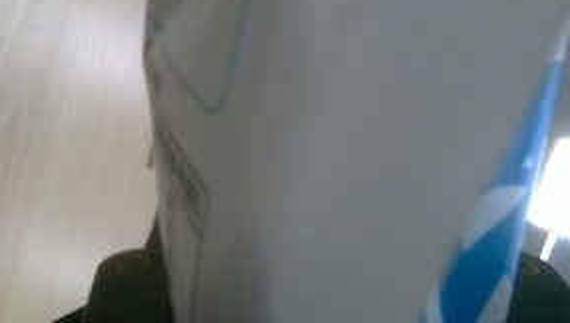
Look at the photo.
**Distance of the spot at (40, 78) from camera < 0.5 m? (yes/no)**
yes

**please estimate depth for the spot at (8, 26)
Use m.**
The depth is 0.176 m.

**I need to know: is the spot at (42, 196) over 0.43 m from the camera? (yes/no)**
no

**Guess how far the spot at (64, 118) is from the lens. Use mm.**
Around 244 mm.

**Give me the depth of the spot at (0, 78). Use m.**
I'd say 0.180 m.

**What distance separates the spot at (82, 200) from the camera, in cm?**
About 30.3 cm.

